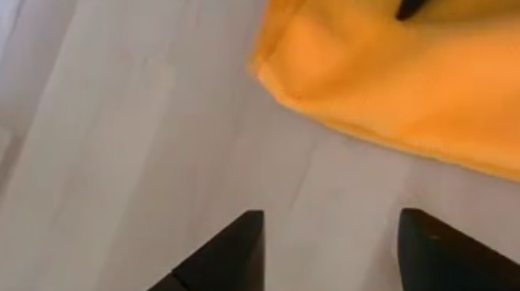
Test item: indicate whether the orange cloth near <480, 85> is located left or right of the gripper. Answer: Right.
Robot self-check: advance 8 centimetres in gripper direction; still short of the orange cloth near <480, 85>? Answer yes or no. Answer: Yes.
